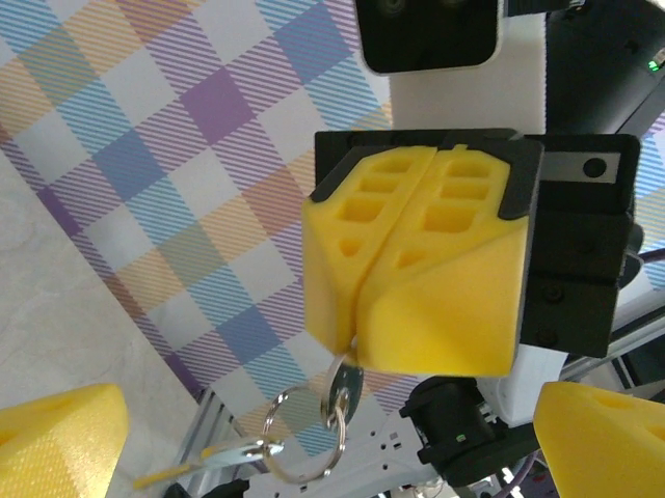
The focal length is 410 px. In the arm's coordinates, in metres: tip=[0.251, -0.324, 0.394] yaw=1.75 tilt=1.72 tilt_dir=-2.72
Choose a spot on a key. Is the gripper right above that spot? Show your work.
Key: pixel (343, 386)
Spot straight below the gripper: (330, 404)
Offset right in the picture ≈ -0.013 m (measured in the arm's xy plane; from this camera angle, the point appears right of the landing spot)
Offset up in the picture ≈ -0.021 m (measured in the arm's xy plane; from this camera angle, the point appears above the landing spot)
Picture right, in the arm's axes = (cos(yaw), sin(yaw)) = (cos(1.75), sin(1.75)) = (-0.178, 0.984)
Picture up, in the arm's axes = (-sin(yaw), cos(yaw)) = (-0.984, -0.178)
Move = offset right × picture right + offset up × picture up = -0.013 × (-0.178, 0.984) + (-0.021) × (-0.984, -0.178) = (0.023, -0.009) m
Goal = tip + move = (0.251, -0.324) + (0.023, -0.009) = (0.274, -0.333) m
Distance to move = √(0.023² + (-0.009)²) = 0.025 m
Lined up (within 0.02 m)? 0.025 ≥ 0.02, so no
